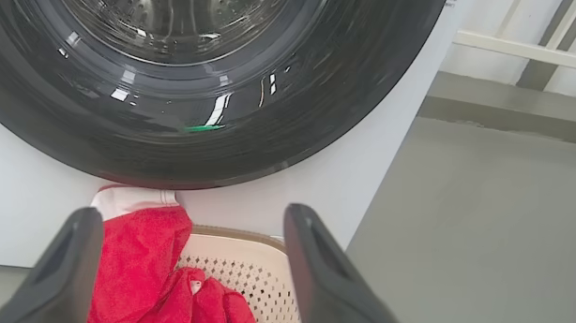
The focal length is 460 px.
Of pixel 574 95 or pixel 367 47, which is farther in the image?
pixel 574 95

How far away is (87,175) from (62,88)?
0.426 feet

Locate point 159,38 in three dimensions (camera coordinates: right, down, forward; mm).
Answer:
(-138, -134, 476)

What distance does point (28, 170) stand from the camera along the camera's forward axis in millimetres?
494

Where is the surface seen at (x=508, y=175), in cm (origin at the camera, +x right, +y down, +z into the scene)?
(51.9, 3.2, 122.2)

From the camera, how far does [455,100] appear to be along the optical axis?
4.737ft

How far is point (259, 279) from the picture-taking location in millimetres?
623

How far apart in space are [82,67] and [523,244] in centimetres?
90.2

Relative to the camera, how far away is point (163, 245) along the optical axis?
0.536 m

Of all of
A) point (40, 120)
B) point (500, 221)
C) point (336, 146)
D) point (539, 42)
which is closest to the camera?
point (40, 120)

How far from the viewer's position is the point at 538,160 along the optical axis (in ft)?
4.380

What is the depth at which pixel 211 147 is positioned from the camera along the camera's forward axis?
47.4cm

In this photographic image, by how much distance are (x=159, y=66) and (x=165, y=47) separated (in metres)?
0.022

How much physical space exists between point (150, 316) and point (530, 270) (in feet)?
2.391

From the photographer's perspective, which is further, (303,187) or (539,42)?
(539,42)

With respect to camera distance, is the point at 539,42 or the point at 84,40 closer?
the point at 84,40

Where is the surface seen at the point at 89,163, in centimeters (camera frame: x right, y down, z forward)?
(-21.1, 0.3, 46.1)

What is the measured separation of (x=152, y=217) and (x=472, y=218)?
719 mm

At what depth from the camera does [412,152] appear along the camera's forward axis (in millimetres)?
1195

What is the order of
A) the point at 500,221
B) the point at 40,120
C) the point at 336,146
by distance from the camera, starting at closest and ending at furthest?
the point at 40,120 → the point at 336,146 → the point at 500,221

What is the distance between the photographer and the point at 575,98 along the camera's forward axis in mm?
1656

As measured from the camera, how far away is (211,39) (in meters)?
0.482

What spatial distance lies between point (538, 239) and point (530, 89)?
769mm
